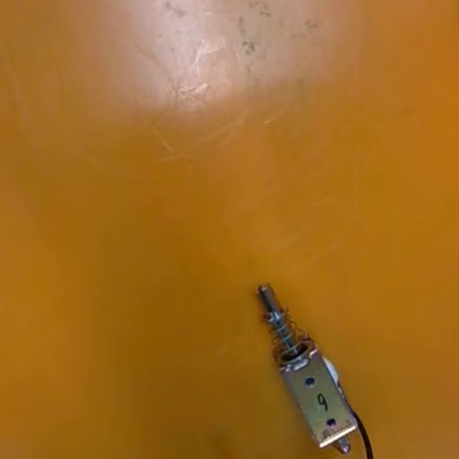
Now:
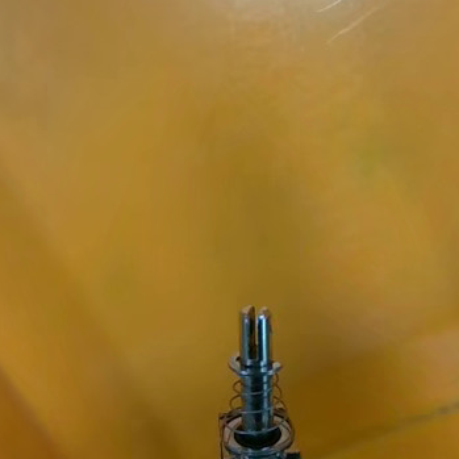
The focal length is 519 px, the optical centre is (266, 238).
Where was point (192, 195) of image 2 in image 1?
[101, 437]
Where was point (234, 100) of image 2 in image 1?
[165, 333]
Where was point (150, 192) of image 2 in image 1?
[47, 431]
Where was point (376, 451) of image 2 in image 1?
out of view
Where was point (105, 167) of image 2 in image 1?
out of view
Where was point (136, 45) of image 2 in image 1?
[50, 262]
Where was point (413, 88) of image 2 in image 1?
[369, 333]
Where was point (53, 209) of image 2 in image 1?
out of view
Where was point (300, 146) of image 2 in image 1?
[238, 388]
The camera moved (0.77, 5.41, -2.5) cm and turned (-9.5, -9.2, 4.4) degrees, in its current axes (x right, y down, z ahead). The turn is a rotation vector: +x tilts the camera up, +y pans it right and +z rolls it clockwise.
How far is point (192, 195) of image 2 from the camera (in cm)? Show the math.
Same point in image 1: (101, 437)
Lens distortion: small
With the camera's turn undone = (101, 437) rotated by (9.5, 9.2, -4.4) degrees = (206, 346)
Parallax in y = 346 - 195 = 151 px
Pixels from centre = 346 - 238 = 108 px
Depth = (focal length * move down - pixels from centre * move ahead) / parallax = (519 * 5.41 - 108 * (-2.5)) / 151 = (2807.79 - (-270)) / 151 = 3077.79 / 151 = 20.4 cm
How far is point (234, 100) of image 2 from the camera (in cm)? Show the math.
Same point in image 1: (165, 333)
Lens distortion: small
With the camera's turn undone = (165, 333) rotated by (9.5, 9.2, -4.4) degrees = (255, 249)
Parallax in y = 249 - 100 = 149 px
Pixels from centre = 249 - 238 = 11 px
Depth = (focal length * move down - pixels from centre * move ahead) / parallax = (519 * 5.41 - 11 * (-2.5)) / 149 = (2807.79 - (-27.5)) / 149 = 2835.29 / 149 = 19.0 cm
